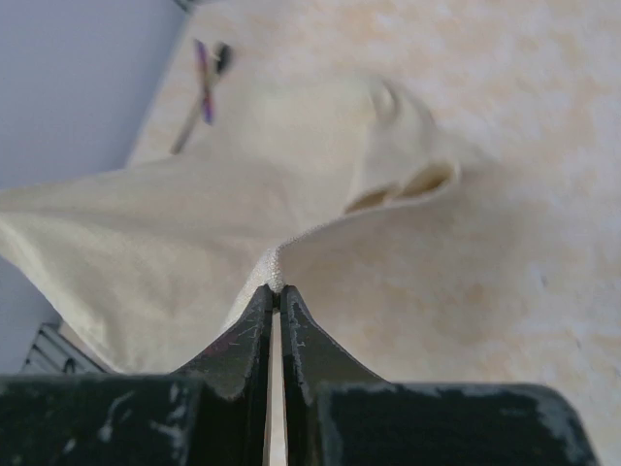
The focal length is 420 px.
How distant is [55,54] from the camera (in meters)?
0.717

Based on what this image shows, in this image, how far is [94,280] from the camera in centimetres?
36.5

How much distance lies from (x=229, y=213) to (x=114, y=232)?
16.6 centimetres

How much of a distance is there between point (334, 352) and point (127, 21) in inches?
36.15

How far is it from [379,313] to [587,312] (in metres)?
0.179

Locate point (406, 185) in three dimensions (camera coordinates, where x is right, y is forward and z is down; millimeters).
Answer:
(98, 438, -48)

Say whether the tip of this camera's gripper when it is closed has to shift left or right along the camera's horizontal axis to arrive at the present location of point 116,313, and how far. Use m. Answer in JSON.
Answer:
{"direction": "left", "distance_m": 0.159}

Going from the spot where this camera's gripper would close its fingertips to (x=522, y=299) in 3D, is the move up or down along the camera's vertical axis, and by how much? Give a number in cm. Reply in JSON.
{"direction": "down", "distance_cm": 3.7}

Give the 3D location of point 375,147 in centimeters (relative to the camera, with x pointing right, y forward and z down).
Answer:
(7.5, 49.2, -10.0)

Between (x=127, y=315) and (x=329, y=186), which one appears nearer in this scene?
(x=127, y=315)

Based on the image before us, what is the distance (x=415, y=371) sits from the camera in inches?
15.86

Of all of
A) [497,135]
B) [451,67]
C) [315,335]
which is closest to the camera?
[315,335]

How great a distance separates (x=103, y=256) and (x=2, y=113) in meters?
0.489

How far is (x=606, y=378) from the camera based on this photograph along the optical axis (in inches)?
12.94

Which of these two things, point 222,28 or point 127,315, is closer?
point 127,315

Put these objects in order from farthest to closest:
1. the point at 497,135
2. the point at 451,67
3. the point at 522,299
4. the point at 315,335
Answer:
the point at 451,67
the point at 497,135
the point at 522,299
the point at 315,335

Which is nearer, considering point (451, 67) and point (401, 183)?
point (401, 183)

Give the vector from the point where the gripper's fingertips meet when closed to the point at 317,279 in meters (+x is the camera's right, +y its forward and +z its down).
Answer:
(0.019, 0.343, 0.032)

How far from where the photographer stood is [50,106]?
2.384ft

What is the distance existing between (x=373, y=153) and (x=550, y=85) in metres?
0.185

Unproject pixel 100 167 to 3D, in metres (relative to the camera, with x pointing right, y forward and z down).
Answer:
(-0.421, 0.817, -0.131)

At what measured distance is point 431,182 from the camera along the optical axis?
17.41 inches

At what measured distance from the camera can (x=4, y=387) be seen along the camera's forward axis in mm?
32

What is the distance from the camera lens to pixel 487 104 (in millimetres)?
449

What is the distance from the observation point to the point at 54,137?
0.742 meters

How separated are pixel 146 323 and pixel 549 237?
1.203 ft

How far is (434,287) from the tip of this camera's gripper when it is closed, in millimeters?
303
